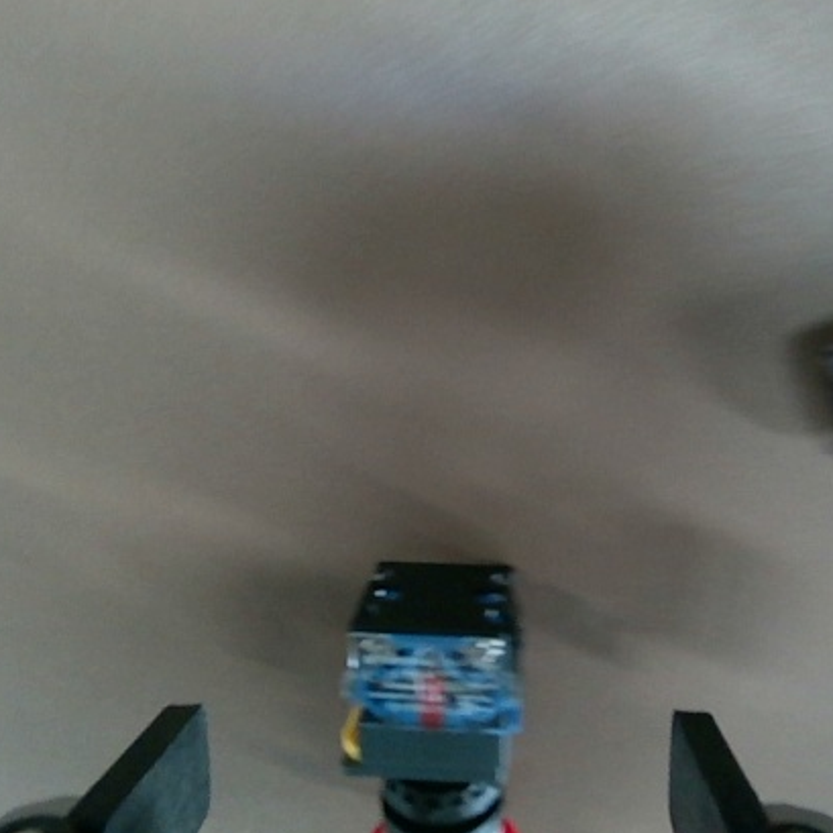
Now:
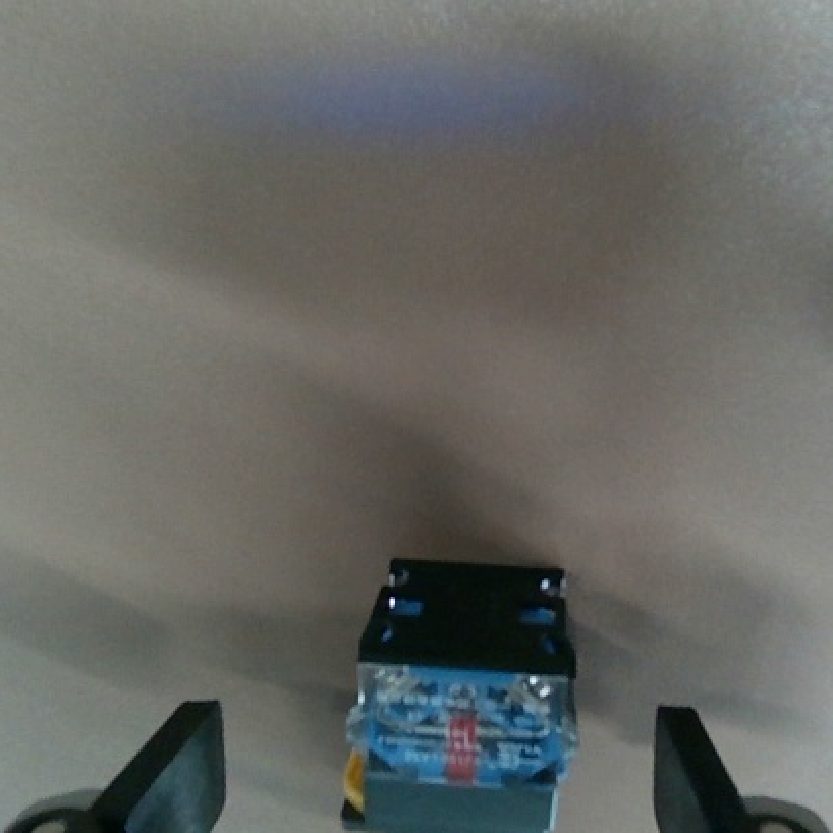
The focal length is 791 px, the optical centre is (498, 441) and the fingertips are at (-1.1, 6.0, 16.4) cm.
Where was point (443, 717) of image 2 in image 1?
[415, 675]
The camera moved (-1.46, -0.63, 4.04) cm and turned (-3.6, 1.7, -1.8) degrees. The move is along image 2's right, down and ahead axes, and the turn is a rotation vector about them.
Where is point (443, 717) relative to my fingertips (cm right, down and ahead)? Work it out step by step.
Match in image 1: (415, 675)
Lens distortion: small
Without the rotation = (415, 675) rotated by (3.6, -1.7, 1.8) degrees = (386, 620)
Parallax in y = 620 − 717 = -97 px
Pixels from centre = 620 − 441 = 179 px
Depth = (focal length × move down − pixels from centre × move ahead) ÷ parallax = (791 × (-0.63) − 179 × 4.04) ÷ (-97) = (-498.33 − 723.16) ÷ (-97) = -1221.49 ÷ (-97) = 12.6 cm
Right of the camera = (x − centre x) × depth ÷ focal length = (443 − 498) × 12.6 ÷ 791 = -0.9 cm
Down from the camera = (y − centre y) × depth ÷ focal length = (717 − 441) × 12.6 ÷ 791 = 4.4 cm
Offset = (right, down, depth) − fingertips = (-0.9, 4.4, 12.6) − (-1.1, 6.0, 16.4) = (0.2, -1.6, -3.8) cm
Between the fingers? no
